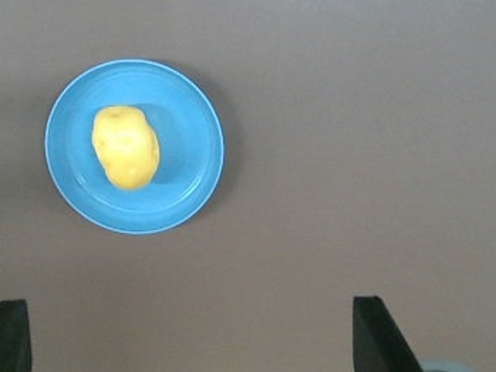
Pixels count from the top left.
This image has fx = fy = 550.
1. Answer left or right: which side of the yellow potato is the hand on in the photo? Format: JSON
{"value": "right"}
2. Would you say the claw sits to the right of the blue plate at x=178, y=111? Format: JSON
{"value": true}
